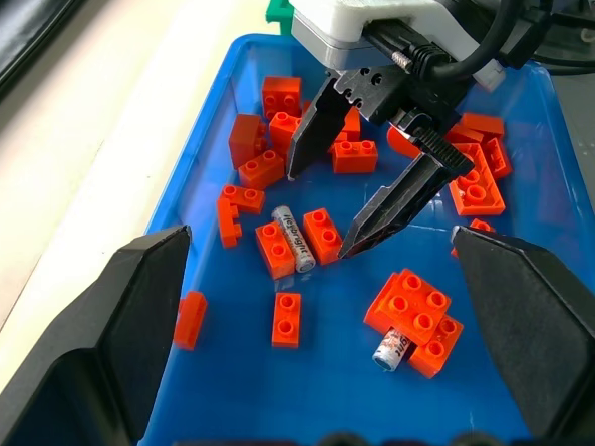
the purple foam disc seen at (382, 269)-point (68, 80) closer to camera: no purple foam disc in this image
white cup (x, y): no white cup in view
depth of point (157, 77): 36.3 centimeters
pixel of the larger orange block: (410, 310)
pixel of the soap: soap not found
